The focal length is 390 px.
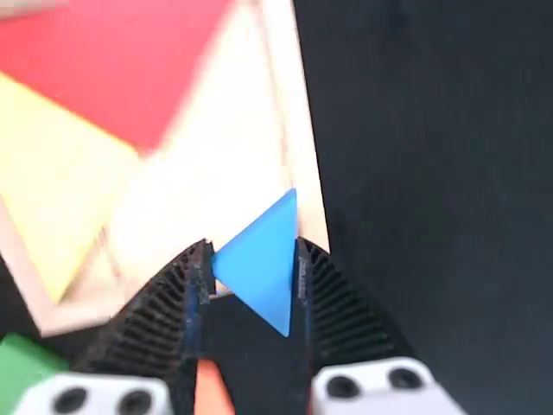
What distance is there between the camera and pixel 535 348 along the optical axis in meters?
0.234

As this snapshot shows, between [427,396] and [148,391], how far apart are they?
0.052 metres

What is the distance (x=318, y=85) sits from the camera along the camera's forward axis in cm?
15.2

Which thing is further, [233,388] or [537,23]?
[233,388]

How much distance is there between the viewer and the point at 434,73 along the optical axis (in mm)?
160

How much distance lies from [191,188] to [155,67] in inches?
1.79

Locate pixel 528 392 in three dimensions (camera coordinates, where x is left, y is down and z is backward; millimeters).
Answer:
(-164, 121, -249)

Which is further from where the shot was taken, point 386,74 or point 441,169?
point 441,169

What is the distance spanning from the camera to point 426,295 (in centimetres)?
20.1

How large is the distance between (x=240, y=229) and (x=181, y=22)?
0.264 feet

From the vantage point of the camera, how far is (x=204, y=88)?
142mm

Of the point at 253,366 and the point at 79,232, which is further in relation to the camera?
the point at 253,366

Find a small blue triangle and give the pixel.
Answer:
[260,264]

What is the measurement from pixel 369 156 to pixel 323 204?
1.10 inches

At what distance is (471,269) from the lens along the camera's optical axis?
0.659 ft

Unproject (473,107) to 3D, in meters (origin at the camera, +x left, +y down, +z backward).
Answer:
(-0.087, -0.040, -0.169)

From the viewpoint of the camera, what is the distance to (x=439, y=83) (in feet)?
0.531

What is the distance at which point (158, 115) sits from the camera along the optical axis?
14.2 cm
